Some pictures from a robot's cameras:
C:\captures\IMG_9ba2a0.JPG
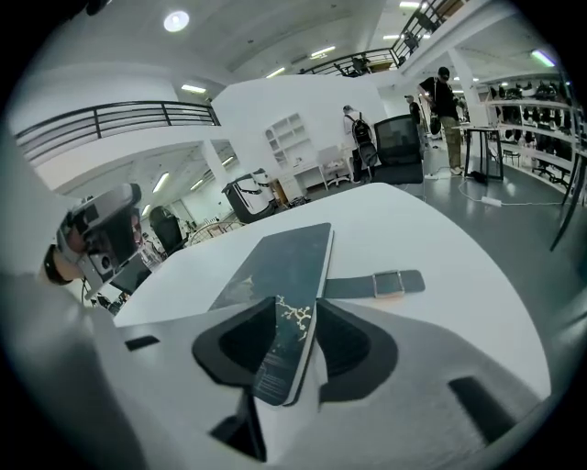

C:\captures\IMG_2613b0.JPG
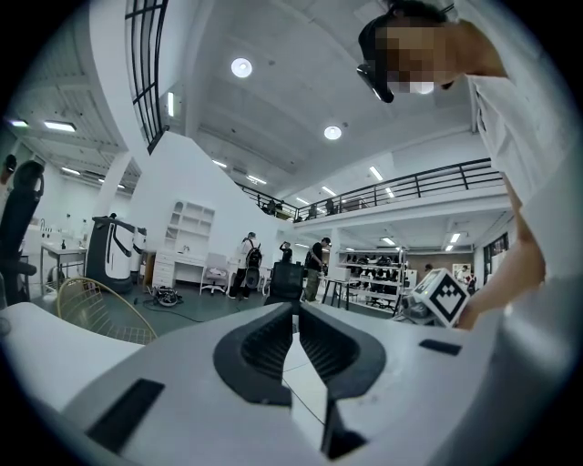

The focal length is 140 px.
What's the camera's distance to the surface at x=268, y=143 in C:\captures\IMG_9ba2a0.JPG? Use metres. 3.11
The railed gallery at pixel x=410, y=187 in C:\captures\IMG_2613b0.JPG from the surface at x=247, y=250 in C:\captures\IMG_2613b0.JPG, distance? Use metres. 4.76
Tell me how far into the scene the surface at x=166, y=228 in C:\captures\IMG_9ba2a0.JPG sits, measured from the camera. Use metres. 1.12
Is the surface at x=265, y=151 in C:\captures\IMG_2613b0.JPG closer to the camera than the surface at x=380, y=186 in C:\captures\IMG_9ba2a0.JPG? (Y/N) N
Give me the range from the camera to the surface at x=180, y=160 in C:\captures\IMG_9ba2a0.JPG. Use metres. 3.21
